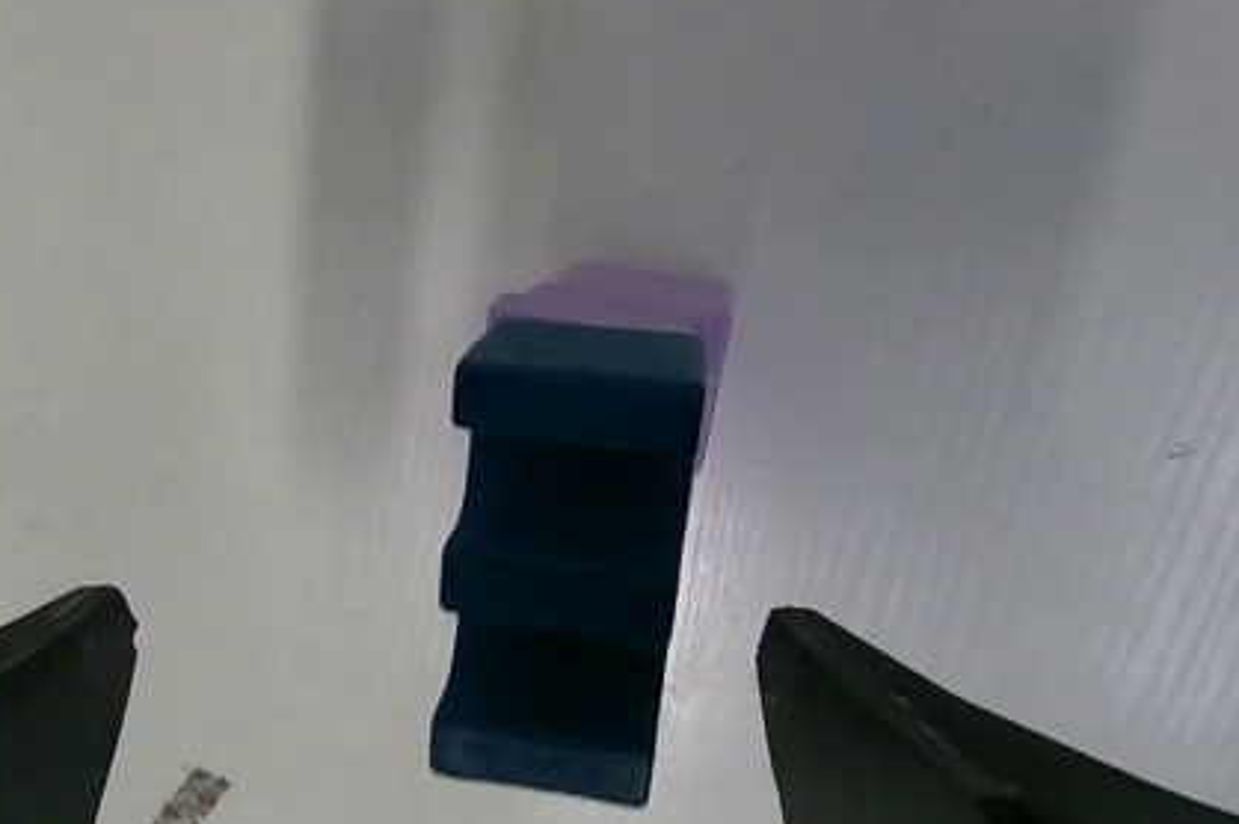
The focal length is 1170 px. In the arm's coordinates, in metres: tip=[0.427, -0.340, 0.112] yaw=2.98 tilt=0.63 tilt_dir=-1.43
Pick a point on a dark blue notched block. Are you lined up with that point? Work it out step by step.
Dark blue notched block: pixel (561, 573)
Going straight down, the gripper lands at: (443, 617)
Gap right in the picture: about 0.015 m
Gap up in the picture: about 0.008 m
Picture right, in the arm's axes = (cos(yaw), sin(yaw)) = (cos(2.98), sin(2.98)) = (-0.987, 0.161)
Picture up, in the arm's axes = (-sin(yaw), cos(yaw)) = (-0.161, -0.987)
Move = gap right * picture right + gap up * picture up = 0.015 * (-0.987, 0.161) + 0.008 * (-0.161, -0.987) = (-0.016, -0.005) m
New position = tip + move = (0.427, -0.340) + (-0.016, -0.005) = (0.411, -0.345) m
Length of the move = sqrt((-0.016)^2 + (-0.005)^2) = 0.017 m
Lined up (within 0.02 m)? 0.017 < 0.02, so yes
